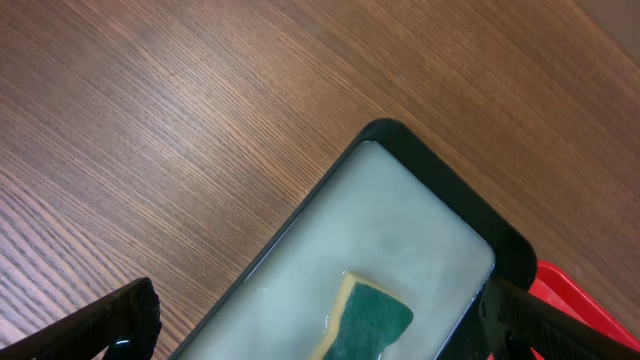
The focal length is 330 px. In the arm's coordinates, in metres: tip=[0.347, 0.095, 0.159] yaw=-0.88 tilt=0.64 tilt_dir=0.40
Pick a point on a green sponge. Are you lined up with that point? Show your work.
Green sponge: at (372, 318)
Where the gripper would land, going straight down: (275, 253)
Error right in the image ≈ 0.070 m
Error up in the image ≈ -0.045 m
Image right, in the arm's axes = (cos(yaw), sin(yaw)) = (cos(-0.88), sin(-0.88)) = (0.637, -0.771)
Image up, in the arm's axes = (-sin(yaw), cos(yaw)) = (0.771, 0.637)
Move = error right × image right + error up × image up = 0.070 × (0.637, -0.771) + (-0.045) × (0.771, 0.637) = (0.010, -0.083) m
Goal = tip + move = (0.347, 0.095) + (0.010, -0.083) = (0.357, 0.012) m
Distance to move = √(0.010² + (-0.083)²) = 0.084 m
Lined up (within 0.02 m)? 0.084 ≥ 0.02, so no
